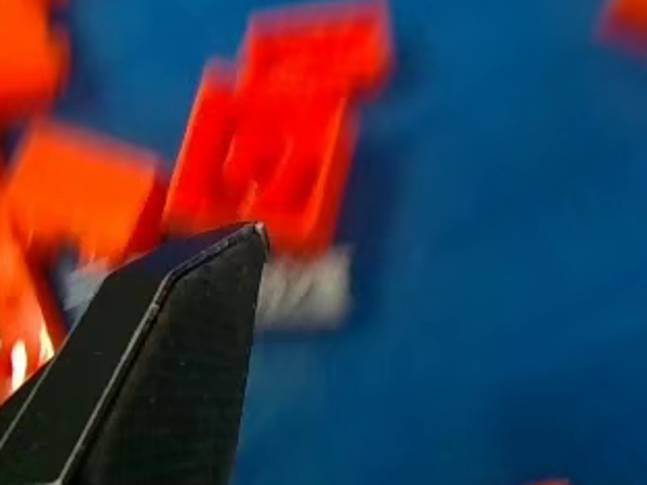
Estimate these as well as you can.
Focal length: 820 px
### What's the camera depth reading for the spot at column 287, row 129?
16.3 centimeters.

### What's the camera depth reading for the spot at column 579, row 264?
15.4 centimeters.

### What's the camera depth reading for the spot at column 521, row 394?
14.7 centimeters.

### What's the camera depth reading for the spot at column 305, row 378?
15.6 centimeters.

